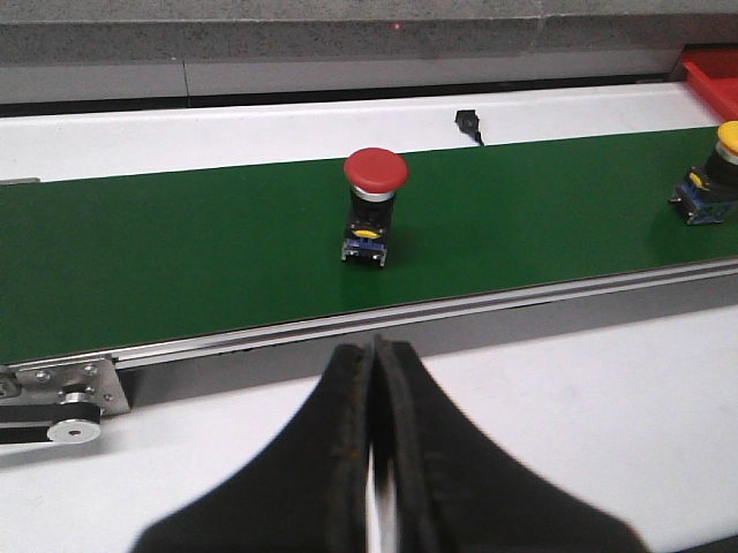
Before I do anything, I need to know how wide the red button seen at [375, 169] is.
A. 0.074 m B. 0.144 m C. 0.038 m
C. 0.038 m
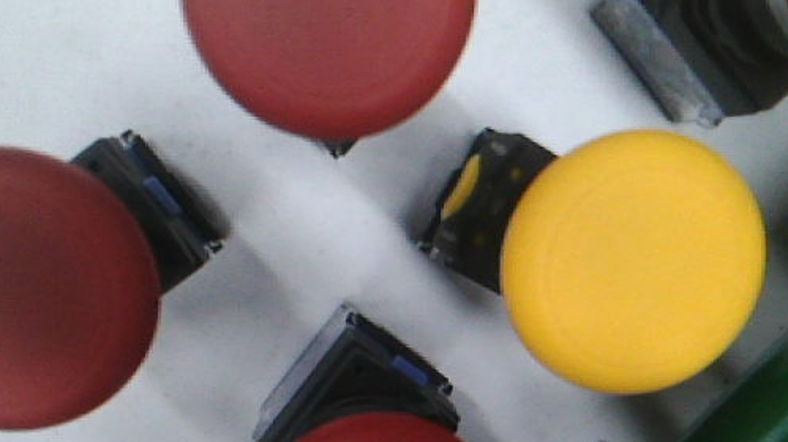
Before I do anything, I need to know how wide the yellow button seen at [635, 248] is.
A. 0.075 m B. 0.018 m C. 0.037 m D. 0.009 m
C. 0.037 m
